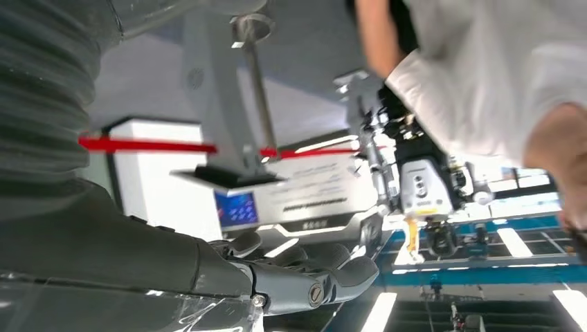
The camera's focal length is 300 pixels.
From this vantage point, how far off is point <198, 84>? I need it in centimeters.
The camera is 134.9 centimeters from point <198, 84>.
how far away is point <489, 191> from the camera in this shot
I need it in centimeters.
Estimated at 175.9 centimeters.
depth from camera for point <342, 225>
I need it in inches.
Around 285.1 inches.
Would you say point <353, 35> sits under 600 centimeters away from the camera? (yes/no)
yes
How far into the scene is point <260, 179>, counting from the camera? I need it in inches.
Looks like 52.7 inches.
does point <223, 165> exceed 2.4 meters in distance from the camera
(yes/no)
no
